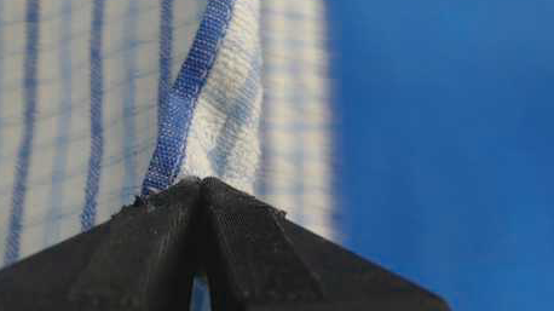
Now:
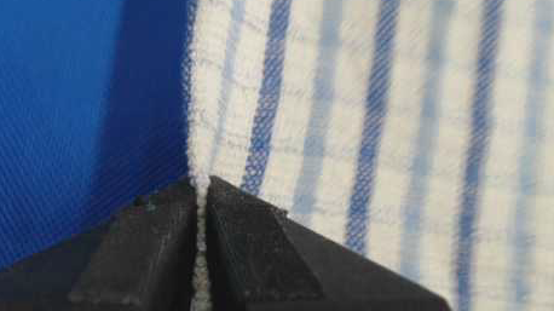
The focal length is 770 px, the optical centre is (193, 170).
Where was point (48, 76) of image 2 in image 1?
out of view
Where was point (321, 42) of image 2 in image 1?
[90, 146]
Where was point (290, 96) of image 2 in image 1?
[71, 182]
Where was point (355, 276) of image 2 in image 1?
on the gripper
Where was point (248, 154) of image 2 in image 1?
[43, 221]
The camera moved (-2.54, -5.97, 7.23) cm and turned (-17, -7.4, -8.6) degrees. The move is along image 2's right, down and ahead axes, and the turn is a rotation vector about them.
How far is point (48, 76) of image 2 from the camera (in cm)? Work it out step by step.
In image 1: out of view, so can't triangulate
Depth ≈ 17.8 cm
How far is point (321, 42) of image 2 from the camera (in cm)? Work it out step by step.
In image 1: (90, 146)
Lens distortion: small
With the camera's turn undone = (90, 146) rotated by (17, 7.4, 8.6) degrees = (210, -99)
Shift in y = -99 - 42 = -141 px
Pixels from centre = -99 - 170 = -269 px
Depth = (focal length · move down - pixels from centre · move ahead) / shift = (770 · (-5.97) - (-269) · 7.23) / (-141) = (-4596.9 - (-1944.87)) / (-141) = -2652.03 / (-141) = 18.8 cm
